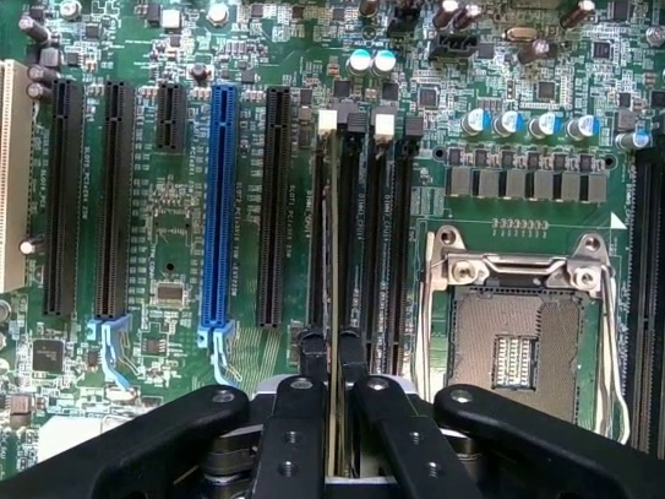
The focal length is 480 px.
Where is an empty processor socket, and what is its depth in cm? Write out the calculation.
Position in the image: (518, 340)
Edges: (452, 343), (576, 356)
Span in the image = sqrt((576 - 452)^2 + (356 - 343)^2) = 125 px
Real span: about 4.8 cm
Depth = focal length * real span / span in the image = 480 * 4.8 / 125 = 18.4 cm
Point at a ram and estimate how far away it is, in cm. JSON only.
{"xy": [336, 228], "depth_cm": 18.3}
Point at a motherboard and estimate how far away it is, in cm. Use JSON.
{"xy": [158, 218], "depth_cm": 18.9}
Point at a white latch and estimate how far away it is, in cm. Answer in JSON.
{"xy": [328, 121], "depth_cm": 17.1}
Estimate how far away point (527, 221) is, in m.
0.185
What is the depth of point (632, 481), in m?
0.073
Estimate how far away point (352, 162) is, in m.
0.183
